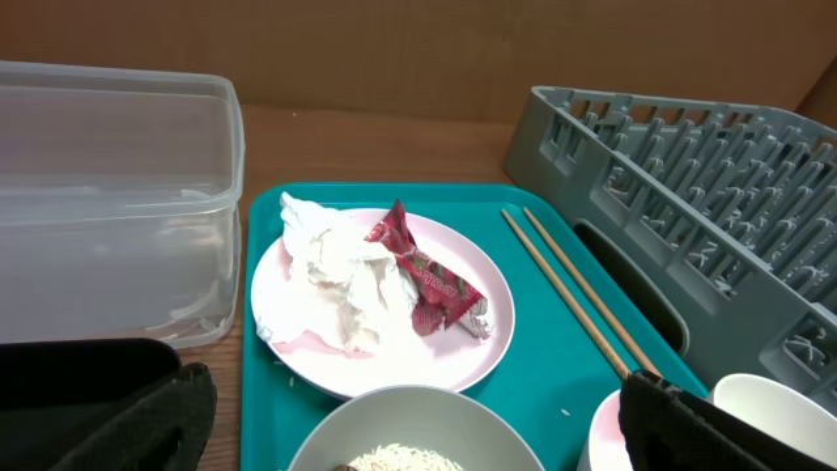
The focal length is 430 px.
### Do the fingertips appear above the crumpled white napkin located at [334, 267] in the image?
no

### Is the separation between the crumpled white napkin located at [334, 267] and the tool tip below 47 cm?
yes

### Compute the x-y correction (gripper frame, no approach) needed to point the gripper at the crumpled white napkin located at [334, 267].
left by 5.9 cm, then down by 7.7 cm

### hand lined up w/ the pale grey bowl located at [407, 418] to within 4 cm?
no

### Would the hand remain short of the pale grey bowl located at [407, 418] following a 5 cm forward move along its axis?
yes

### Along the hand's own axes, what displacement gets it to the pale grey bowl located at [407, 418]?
left by 0.6 cm, then down by 10.7 cm, then forward by 8.3 cm

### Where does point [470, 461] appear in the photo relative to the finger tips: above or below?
below

